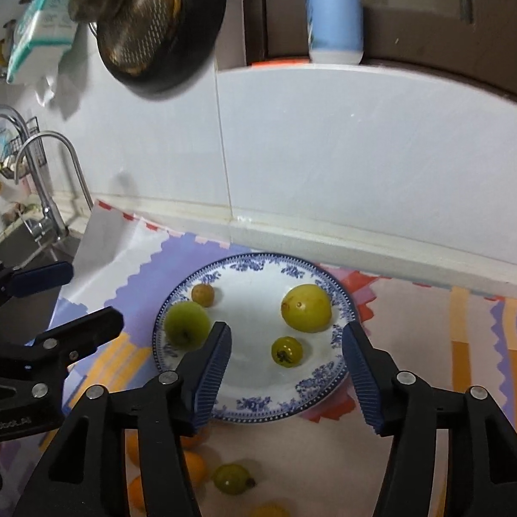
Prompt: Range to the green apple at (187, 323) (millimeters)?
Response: 224 millimeters.

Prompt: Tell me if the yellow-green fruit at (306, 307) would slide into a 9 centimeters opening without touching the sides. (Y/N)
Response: Y.

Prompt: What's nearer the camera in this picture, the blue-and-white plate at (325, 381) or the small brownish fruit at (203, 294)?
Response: The blue-and-white plate.

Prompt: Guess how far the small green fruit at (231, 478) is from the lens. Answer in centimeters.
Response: 13.3 centimeters.

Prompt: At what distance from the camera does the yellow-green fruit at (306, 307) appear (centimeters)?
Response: 23.8 centimeters.

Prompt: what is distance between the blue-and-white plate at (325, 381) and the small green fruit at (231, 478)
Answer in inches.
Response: 4.5 inches.

